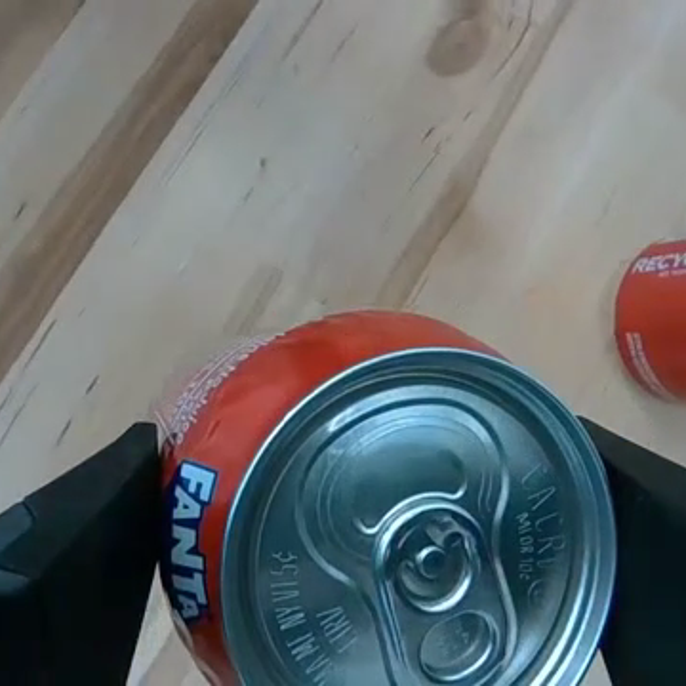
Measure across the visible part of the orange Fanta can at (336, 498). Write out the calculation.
Real span ≈ 6.1 cm
Edge pixels: (164, 498), (610, 498)
Span in pixels = 610 - 164 = 446 px
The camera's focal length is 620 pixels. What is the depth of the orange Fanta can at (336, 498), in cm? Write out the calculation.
Depth = focal length × real span / span in pixels = 620 × 6.1 / 446 = 8.5 cm
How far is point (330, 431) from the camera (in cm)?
7.9
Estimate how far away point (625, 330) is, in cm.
22.2
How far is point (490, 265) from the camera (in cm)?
22.4
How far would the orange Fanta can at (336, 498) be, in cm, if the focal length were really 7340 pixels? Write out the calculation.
Depth = focal length × real span / span in pixels = 7340 × 6.1 / 446 = 100.4 cm
